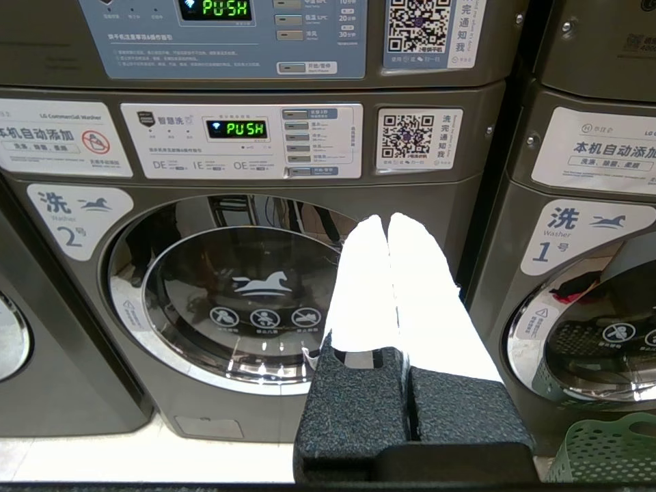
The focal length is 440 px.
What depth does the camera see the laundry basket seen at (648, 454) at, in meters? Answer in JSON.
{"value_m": 0.929}

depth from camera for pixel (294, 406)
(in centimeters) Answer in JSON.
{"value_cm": 104.2}

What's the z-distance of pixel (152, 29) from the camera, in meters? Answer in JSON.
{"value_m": 0.462}

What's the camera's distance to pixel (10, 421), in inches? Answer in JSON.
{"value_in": 45.9}

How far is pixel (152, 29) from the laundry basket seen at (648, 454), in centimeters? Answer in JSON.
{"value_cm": 120.4}

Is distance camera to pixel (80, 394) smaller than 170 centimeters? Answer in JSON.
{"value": true}

